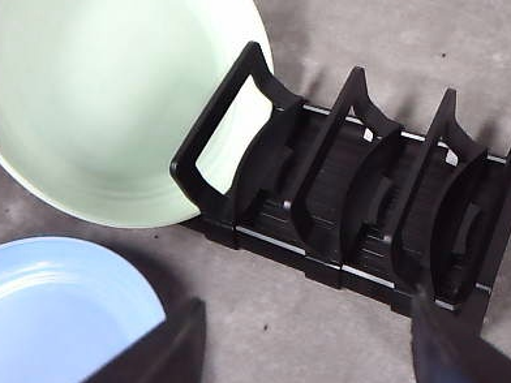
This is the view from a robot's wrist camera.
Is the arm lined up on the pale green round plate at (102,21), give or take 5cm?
no

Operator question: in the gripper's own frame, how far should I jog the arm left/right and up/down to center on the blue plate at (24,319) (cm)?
left by 17.9cm, then down by 15.0cm

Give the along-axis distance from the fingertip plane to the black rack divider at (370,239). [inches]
8.5in

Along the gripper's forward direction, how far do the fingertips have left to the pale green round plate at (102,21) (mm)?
273mm

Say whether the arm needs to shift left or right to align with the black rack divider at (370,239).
right

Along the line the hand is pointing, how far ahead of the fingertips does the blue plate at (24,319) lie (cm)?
21.3cm

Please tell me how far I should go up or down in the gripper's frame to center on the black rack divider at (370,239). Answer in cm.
down by 9.4cm

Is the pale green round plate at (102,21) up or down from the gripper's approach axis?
up

